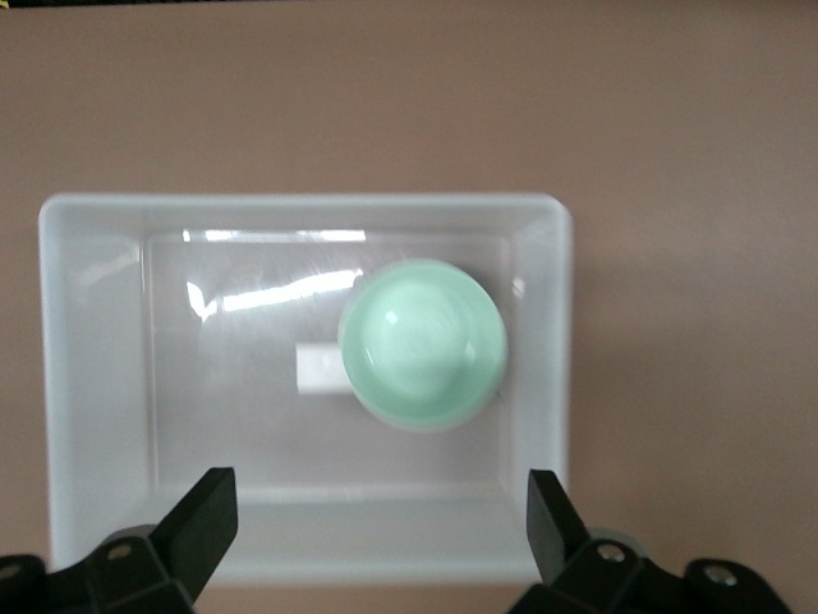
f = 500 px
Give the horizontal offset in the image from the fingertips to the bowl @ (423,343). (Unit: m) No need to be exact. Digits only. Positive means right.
0.02
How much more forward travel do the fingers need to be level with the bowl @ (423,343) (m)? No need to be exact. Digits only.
0.24
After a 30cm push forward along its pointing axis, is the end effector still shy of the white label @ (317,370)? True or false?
False.
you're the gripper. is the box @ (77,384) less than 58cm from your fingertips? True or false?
True.
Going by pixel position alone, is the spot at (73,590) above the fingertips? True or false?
False.
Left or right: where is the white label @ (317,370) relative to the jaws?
left
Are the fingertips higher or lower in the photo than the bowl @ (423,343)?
Lower.
